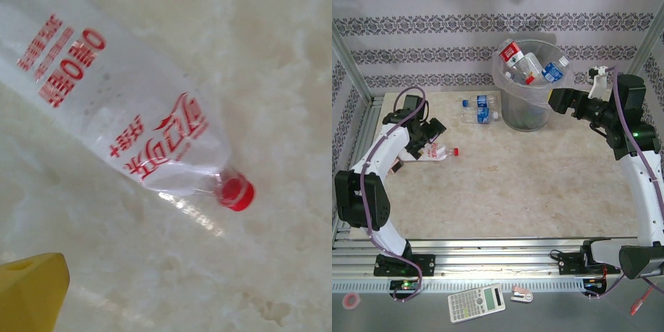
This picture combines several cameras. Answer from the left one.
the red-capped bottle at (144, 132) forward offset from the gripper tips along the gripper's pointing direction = 8.9 cm
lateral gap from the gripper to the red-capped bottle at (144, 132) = 3.6 cm to the left
